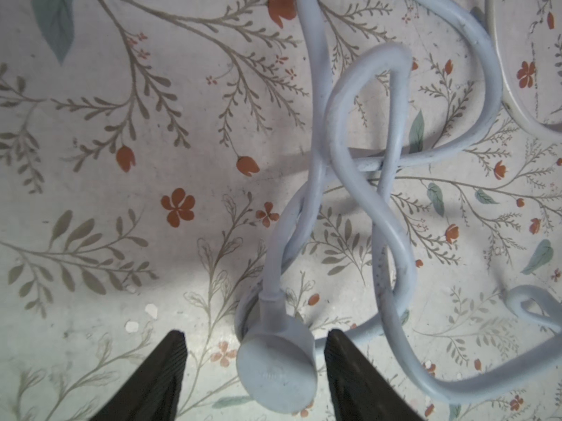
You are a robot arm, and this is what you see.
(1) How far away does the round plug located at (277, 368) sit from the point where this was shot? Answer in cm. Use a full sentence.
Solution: Looking through the camera, the round plug located at (277, 368) is about 9.5 cm away.
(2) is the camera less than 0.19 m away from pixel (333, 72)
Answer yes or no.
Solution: yes
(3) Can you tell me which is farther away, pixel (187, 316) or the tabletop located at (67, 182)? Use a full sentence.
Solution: Out of pixel (187, 316) and the tabletop located at (67, 182), the one further from the camera is pixel (187, 316).
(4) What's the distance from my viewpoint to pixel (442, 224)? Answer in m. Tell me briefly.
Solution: The range from the camera to pixel (442, 224) is 0.154 m.
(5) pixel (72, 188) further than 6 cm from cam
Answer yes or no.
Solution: yes
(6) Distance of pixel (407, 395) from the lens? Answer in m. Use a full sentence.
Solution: From where the picture was taken, pixel (407, 395) is about 0.164 m away.
